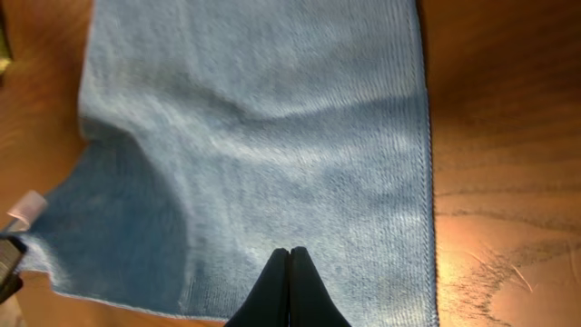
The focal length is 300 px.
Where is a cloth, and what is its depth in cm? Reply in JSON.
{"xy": [255, 123], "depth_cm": 17.6}
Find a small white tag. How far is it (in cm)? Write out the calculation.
Position in the image: (31, 204)
Opposite edges: (16, 203), (34, 220)
Size in the image = √((34 − 16)² + (220 − 203)²) = 25 px
True size ≈ 1.7 cm
Depth = focal length × true size / size in the image = 300 × 1.7 / 25 = 20.4 cm
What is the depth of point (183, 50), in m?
0.193
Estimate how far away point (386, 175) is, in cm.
14.1
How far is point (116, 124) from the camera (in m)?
0.251
